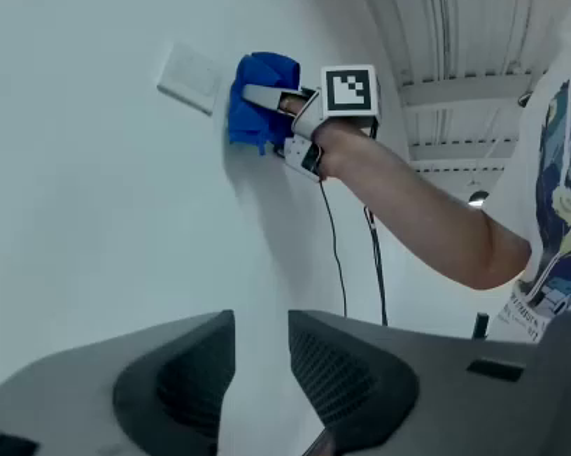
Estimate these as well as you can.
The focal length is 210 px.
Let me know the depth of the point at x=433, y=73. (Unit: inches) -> Roughly 51.0in
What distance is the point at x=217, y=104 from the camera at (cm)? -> Roughly 27.5cm
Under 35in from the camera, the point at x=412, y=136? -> No
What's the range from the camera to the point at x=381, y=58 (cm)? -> Roughly 119.8cm
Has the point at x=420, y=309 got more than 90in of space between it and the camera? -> No
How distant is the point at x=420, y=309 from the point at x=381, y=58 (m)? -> Roughly 1.859m
